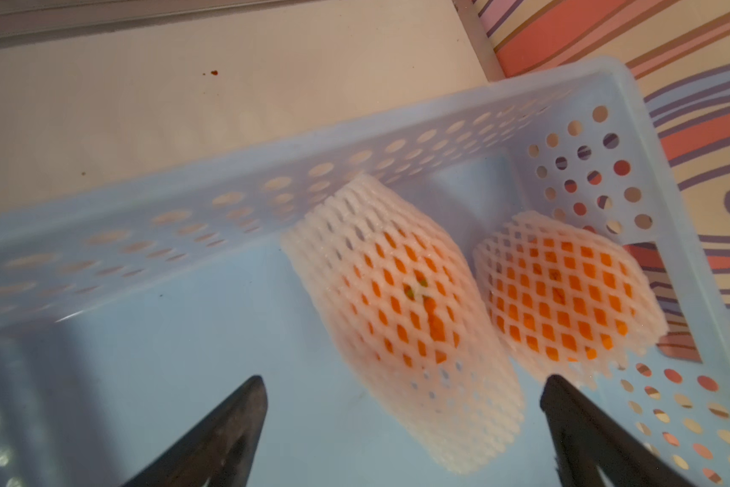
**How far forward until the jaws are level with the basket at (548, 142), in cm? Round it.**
~13cm

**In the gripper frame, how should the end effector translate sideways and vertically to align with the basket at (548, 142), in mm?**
right 93mm, up 53mm

